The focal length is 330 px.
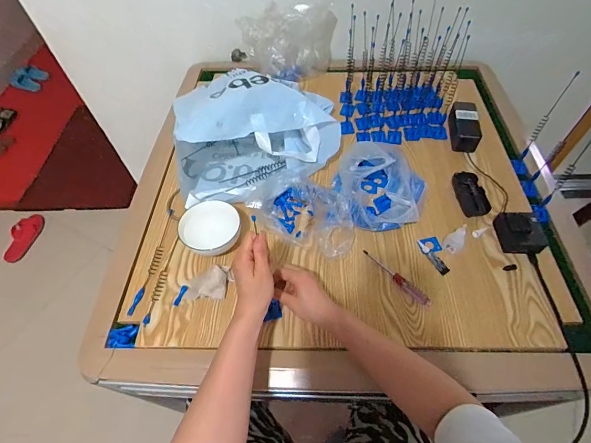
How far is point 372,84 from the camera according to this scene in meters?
0.90

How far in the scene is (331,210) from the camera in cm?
66.9

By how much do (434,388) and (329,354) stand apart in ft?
0.57

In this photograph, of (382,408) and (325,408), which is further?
(325,408)

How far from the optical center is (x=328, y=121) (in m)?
0.73

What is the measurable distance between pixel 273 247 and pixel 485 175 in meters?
0.50

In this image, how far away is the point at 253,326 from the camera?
436mm

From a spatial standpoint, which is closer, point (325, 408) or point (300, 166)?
point (300, 166)

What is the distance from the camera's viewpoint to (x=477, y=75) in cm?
95.3

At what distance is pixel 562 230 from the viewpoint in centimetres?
89.2

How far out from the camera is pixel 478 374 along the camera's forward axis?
80.5 centimetres

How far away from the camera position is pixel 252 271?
17.47 inches

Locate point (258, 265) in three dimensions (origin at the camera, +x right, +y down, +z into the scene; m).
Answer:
(-0.049, 0.059, 0.443)

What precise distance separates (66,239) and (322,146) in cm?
156.6

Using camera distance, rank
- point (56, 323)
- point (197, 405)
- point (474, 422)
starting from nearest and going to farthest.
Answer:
point (474, 422) < point (197, 405) < point (56, 323)

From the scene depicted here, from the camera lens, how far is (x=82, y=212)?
173.2cm

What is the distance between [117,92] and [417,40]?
1.10 meters

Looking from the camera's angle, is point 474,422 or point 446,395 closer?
point 474,422

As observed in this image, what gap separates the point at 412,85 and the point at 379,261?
0.51 meters

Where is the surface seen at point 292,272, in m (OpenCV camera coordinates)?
(-0.004, 0.081, 0.525)

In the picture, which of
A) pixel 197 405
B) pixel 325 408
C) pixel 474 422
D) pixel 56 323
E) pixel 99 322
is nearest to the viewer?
pixel 474 422

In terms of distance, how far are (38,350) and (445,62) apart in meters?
2.05

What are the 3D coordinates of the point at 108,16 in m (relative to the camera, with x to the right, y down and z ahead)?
(-0.622, -0.685, 1.159)
